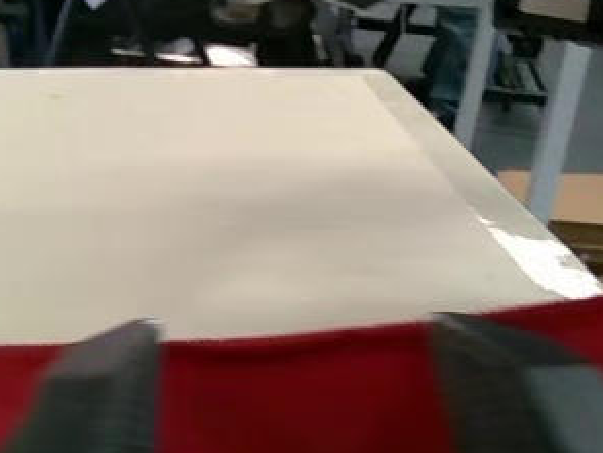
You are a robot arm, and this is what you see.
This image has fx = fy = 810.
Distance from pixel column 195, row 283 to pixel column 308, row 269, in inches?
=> Just about 1.8 in.
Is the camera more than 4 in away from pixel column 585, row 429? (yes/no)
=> No
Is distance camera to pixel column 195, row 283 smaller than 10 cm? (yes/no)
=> No
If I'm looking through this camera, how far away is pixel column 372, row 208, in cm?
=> Roughly 37.1 cm.
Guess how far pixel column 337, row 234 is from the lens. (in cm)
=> Estimated at 34.3 cm.
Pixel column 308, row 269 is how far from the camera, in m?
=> Estimated at 0.315 m.
